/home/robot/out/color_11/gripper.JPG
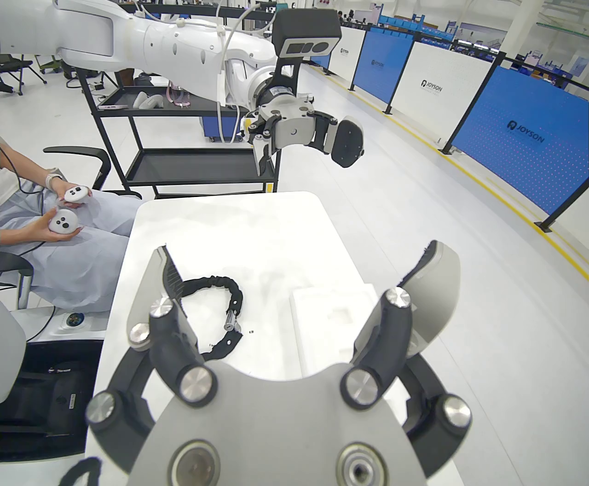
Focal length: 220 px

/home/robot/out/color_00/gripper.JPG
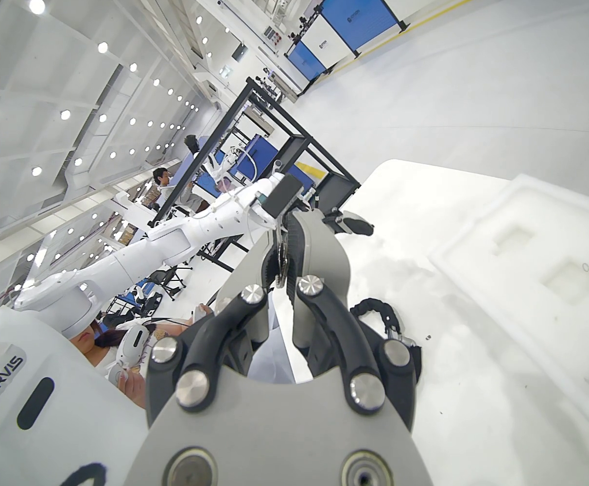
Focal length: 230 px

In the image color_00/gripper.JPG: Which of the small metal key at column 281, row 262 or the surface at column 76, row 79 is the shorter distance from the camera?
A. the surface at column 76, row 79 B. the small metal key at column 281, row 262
B. the small metal key at column 281, row 262
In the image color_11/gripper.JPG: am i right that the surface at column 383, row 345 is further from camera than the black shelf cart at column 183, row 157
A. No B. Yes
A. No
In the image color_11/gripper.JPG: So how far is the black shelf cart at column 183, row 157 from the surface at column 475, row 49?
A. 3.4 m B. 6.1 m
A. 3.4 m
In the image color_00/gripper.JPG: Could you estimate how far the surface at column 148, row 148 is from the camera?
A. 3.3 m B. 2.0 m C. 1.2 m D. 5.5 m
D. 5.5 m
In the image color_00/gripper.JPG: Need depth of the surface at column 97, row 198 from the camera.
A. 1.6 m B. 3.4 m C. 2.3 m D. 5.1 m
D. 5.1 m
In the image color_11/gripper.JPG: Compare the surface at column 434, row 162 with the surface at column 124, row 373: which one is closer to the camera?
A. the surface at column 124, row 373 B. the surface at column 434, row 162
A. the surface at column 124, row 373
